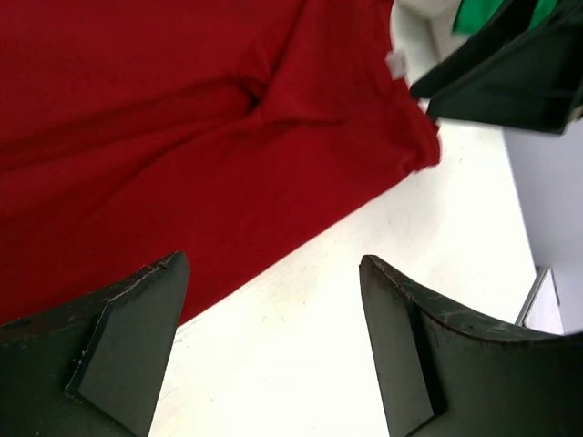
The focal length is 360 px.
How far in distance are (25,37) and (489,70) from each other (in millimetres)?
259

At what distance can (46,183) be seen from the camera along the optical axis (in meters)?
0.18

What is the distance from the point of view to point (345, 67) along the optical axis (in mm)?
337

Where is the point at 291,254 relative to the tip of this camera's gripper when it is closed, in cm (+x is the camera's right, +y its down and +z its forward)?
(1.1, 0.9, 13.6)

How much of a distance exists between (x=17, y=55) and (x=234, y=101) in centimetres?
12.5

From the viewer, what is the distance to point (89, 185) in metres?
0.19

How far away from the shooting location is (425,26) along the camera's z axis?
1.522 ft

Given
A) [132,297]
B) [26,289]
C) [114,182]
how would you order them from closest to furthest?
[132,297] → [26,289] → [114,182]

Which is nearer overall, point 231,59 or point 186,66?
point 186,66

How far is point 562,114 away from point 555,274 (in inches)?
25.96

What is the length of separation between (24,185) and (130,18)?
114 mm

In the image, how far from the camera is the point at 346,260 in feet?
1.07

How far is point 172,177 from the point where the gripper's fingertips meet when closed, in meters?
0.10

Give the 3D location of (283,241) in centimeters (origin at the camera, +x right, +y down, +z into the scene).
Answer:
(-0.1, 1.5, 27.6)

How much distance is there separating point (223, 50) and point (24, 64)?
0.396 ft

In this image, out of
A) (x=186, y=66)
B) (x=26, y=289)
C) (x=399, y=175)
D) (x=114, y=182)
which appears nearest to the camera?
(x=26, y=289)

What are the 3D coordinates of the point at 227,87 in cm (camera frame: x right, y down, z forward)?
(-4.0, -9.4, 25.1)

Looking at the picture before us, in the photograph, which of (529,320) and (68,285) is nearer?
(68,285)

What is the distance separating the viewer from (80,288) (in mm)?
185

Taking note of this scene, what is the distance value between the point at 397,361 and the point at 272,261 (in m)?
0.17

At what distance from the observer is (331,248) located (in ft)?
1.03

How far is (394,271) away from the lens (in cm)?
12.0

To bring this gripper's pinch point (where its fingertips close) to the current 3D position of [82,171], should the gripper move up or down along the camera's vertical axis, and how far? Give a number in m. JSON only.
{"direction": "up", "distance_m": 0.043}

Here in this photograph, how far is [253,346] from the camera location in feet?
0.84

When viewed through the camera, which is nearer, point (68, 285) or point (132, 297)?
point (132, 297)

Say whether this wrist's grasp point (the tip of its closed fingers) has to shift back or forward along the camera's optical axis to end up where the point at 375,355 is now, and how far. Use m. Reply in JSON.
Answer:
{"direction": "back", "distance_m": 0.024}

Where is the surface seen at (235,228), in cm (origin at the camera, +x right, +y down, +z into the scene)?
(-3.4, 0.4, 24.8)
